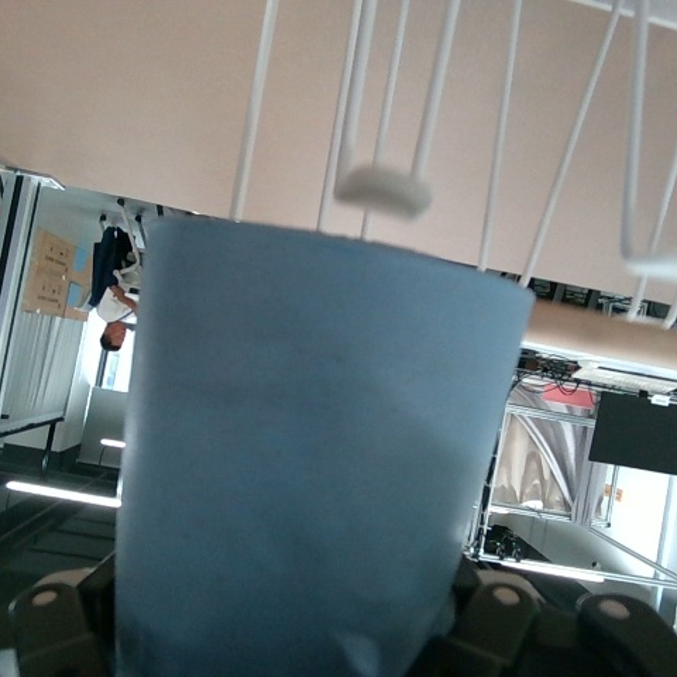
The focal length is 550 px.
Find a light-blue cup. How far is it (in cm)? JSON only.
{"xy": [319, 388], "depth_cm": 8.2}
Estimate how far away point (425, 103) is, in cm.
37.6
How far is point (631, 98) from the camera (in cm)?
32.4
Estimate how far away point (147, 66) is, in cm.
40.8
